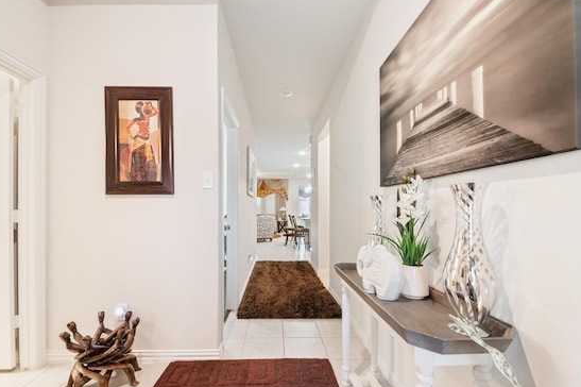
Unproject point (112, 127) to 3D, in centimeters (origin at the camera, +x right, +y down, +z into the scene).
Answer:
(-131, -48, 185)

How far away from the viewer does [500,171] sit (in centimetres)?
91

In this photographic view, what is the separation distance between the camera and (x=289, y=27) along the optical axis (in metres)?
2.31

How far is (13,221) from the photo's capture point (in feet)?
5.63

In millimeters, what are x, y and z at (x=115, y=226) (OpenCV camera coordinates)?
(-1293, 247, 1848)

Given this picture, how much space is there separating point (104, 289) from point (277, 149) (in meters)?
5.38

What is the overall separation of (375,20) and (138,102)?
1834 mm

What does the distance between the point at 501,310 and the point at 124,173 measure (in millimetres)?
2206

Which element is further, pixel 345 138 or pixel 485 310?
pixel 345 138

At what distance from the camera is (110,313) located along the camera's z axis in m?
1.82

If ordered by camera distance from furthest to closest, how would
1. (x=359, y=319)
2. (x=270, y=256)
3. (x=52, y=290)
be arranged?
1. (x=270, y=256)
2. (x=359, y=319)
3. (x=52, y=290)

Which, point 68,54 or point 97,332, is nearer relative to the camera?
point 97,332

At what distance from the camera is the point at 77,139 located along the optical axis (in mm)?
1849

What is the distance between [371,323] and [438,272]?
676 millimetres

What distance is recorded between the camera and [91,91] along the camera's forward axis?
6.12ft

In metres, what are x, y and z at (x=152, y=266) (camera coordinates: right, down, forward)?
(-1.02, 0.54, 1.85)

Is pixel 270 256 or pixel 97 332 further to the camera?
pixel 270 256

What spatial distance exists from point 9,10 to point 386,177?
2.60 m

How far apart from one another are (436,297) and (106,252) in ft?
6.88

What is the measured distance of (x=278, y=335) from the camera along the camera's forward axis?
7.45 ft

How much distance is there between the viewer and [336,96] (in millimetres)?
3131

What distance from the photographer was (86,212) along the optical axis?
184 cm

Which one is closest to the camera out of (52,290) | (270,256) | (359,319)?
(52,290)
